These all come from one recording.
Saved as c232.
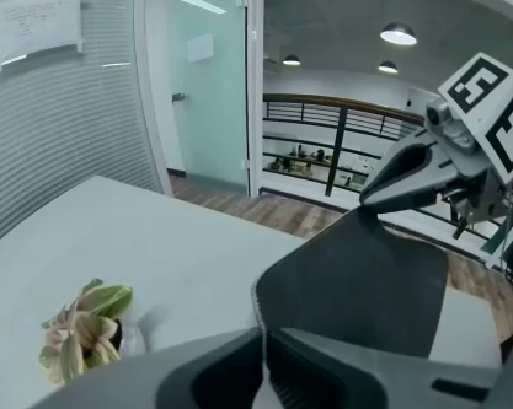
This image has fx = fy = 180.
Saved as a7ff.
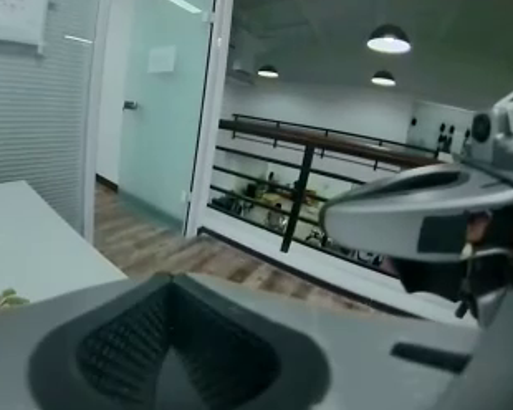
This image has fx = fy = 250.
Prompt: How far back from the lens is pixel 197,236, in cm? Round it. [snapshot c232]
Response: roughly 26 cm

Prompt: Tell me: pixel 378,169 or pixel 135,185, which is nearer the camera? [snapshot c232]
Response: pixel 378,169

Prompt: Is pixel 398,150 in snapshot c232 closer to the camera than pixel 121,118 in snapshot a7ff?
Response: yes

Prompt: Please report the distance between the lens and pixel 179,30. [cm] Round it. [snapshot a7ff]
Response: roughly 158 cm

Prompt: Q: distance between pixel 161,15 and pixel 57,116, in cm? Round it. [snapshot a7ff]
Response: roughly 150 cm

